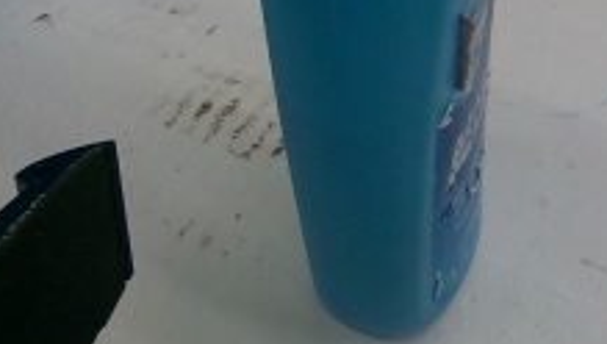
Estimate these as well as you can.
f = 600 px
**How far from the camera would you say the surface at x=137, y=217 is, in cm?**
That's 24.2 cm.

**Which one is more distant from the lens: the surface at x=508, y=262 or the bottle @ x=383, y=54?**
the surface at x=508, y=262

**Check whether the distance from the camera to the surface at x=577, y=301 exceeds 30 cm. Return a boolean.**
false

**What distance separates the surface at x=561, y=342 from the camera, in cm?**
The depth is 18.7 cm.

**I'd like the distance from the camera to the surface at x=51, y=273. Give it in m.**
Around 0.078 m.

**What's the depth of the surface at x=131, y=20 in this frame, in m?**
Around 0.332 m.

